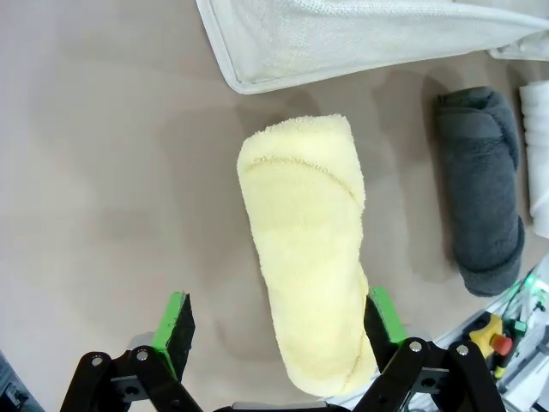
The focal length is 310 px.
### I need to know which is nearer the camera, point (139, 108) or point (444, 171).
point (139, 108)

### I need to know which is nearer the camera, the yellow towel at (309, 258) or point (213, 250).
the yellow towel at (309, 258)

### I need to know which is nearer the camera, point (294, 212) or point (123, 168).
point (294, 212)

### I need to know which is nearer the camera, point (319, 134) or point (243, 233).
point (319, 134)

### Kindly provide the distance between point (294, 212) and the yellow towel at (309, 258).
around 31 mm

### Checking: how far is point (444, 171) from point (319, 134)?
around 173 mm

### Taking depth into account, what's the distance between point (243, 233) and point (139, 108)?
around 127 mm

